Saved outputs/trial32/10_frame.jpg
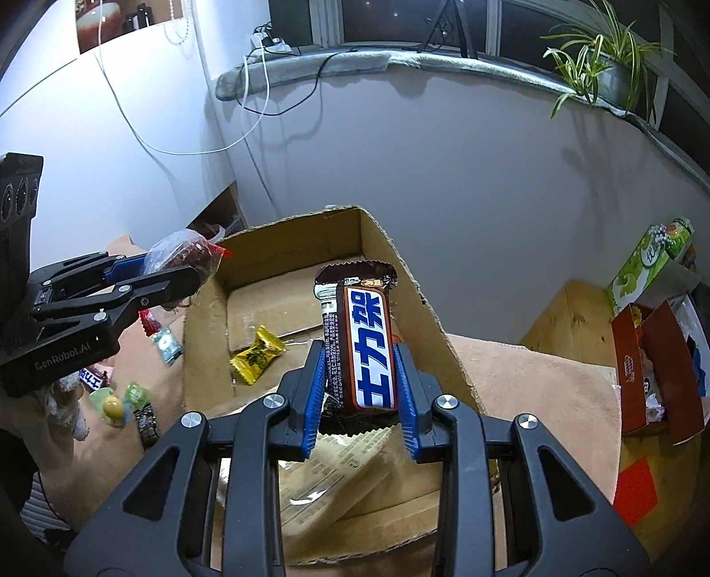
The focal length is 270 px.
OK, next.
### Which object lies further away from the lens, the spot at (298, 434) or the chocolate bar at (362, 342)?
the chocolate bar at (362, 342)

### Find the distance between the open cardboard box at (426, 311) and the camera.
180 millimeters

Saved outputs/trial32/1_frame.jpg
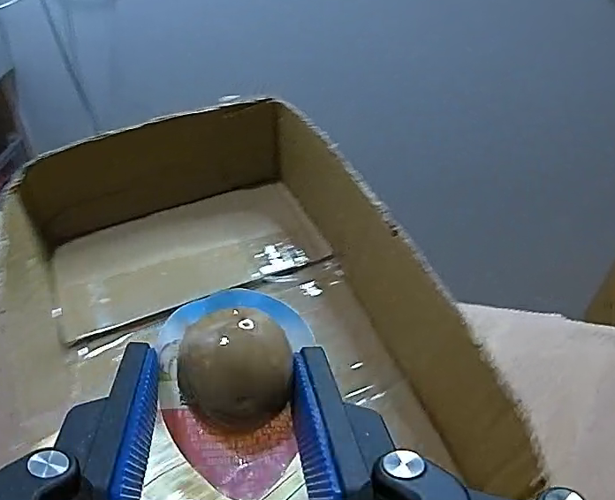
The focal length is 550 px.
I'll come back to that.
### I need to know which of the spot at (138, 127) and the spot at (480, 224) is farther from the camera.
the spot at (480, 224)

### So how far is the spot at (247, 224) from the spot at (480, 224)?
520 millimeters

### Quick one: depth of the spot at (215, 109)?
303 millimeters

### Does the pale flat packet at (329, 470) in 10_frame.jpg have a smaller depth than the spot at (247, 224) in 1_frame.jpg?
yep

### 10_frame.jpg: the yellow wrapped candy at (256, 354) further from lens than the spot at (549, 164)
nope

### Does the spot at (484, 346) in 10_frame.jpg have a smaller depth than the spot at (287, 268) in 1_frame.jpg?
yep

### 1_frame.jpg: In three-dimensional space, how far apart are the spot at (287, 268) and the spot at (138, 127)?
115 millimeters

